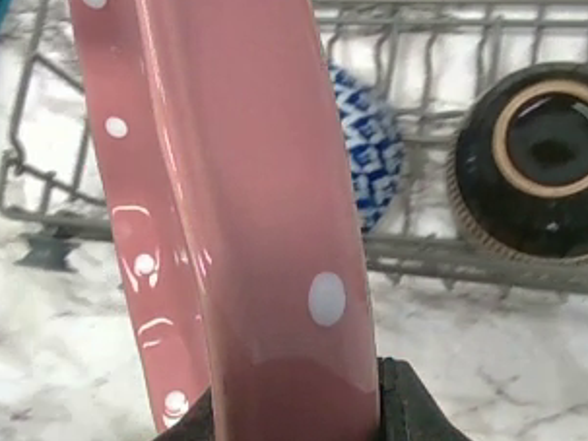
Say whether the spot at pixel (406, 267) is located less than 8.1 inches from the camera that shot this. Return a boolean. false
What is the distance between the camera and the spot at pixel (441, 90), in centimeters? About 43.1 centimeters.
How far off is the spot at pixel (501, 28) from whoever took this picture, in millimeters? Estimated at 424 millimeters.
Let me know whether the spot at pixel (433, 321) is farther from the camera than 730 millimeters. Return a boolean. false
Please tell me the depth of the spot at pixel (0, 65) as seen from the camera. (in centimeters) 55.1 centimeters from the camera.
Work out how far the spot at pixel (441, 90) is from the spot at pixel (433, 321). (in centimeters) 13.1 centimeters
